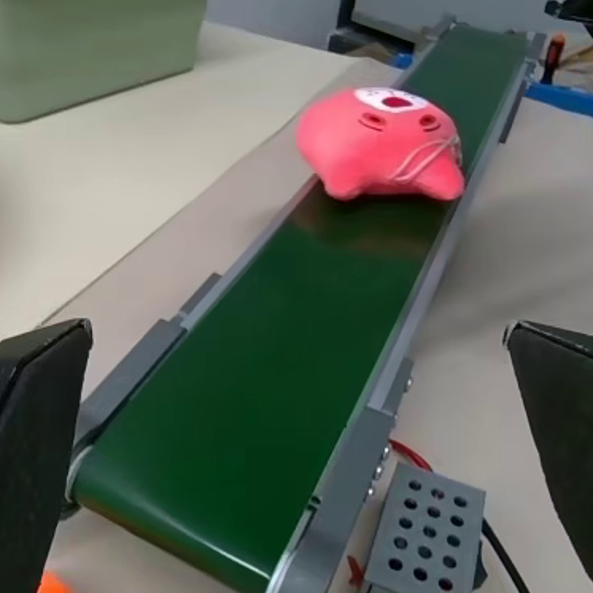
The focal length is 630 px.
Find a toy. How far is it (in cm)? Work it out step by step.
Location: (369, 140)
Opposite edges: (299, 144), (458, 144)
Span in the image = 458 - 299 = 159 px
Physical span ≈ 8.4 cm
Distance from the camera = focal length * physical span / span in the image = 630 * 8.4 / 159 = 33.3 cm
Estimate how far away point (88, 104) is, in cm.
59.0
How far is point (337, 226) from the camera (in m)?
0.333
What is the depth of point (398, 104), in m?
0.342
